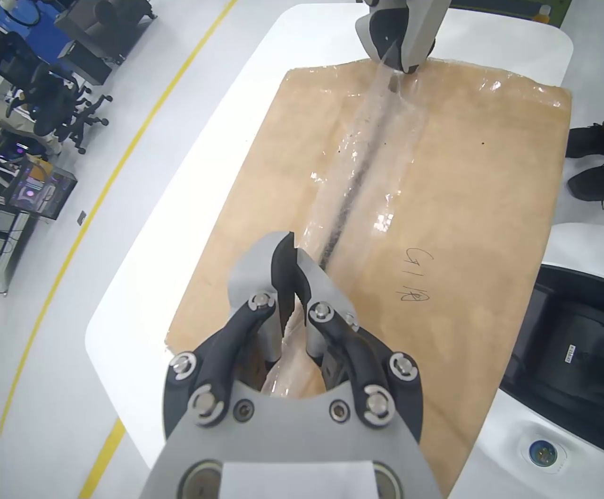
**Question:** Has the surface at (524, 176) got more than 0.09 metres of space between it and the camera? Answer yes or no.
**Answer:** yes

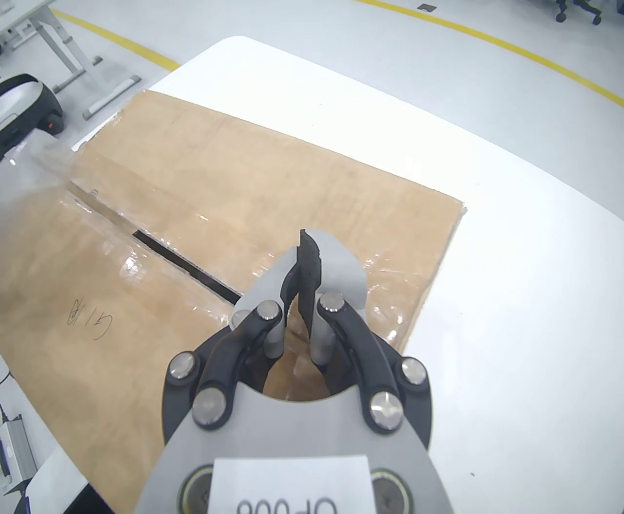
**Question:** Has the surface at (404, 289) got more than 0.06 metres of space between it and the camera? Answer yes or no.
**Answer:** yes

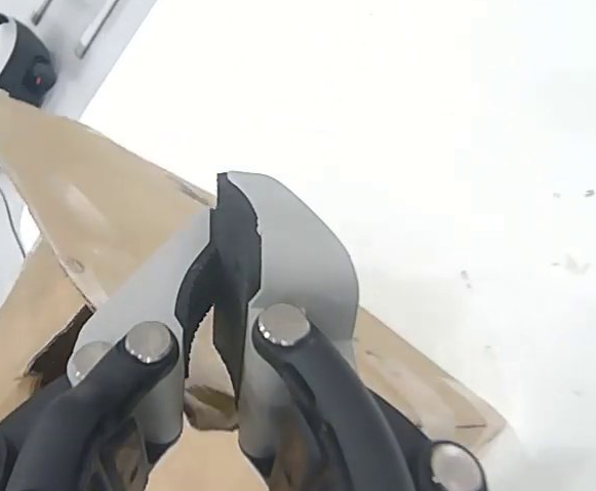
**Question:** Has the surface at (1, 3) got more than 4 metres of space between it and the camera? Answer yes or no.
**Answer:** no

